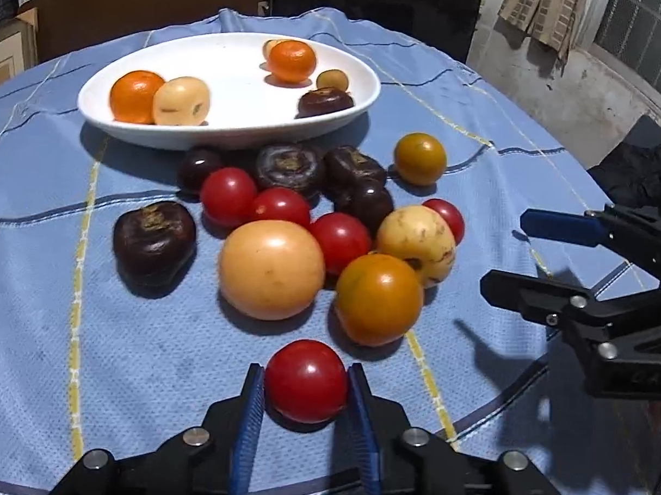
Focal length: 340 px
The real-world width of the yellow-orange tomato located at (380, 293) is close to 36 millimeters.
The 3D distance between the yellow-orange tomato located at (380, 293) and the deep orange tomato-like fruit located at (292, 62) comes to 241 millimeters.
The scene depth at the deep orange tomato-like fruit located at (292, 62) is 246 millimeters.
